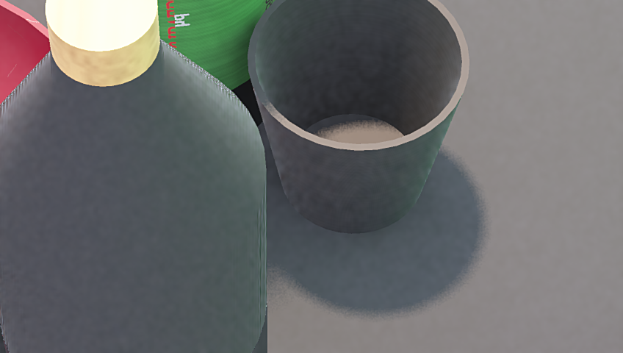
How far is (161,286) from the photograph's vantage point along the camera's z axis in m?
0.620

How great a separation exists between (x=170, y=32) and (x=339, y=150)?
0.084 m

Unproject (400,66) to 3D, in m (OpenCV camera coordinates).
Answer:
(0.038, -0.046, 0.906)

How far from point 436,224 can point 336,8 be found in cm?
10.1

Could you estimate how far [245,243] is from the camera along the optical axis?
63.7 cm

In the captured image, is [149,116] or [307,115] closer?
[149,116]

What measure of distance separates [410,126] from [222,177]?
1.013 feet

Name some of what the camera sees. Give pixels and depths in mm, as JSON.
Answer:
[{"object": "cup", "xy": [356, 100], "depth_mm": 929}]

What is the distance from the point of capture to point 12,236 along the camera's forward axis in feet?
2.041

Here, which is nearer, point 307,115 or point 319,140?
point 319,140

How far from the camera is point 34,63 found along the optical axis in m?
0.914

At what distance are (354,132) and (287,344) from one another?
10.6 centimetres

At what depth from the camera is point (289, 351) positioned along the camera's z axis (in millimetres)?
875

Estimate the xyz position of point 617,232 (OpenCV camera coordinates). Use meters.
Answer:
(0.129, 0.023, 0.909)

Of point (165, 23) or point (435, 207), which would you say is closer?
point (165, 23)

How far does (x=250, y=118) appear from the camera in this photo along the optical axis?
0.653 metres

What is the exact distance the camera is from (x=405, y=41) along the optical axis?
895 mm

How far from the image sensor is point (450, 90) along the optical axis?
0.870 metres
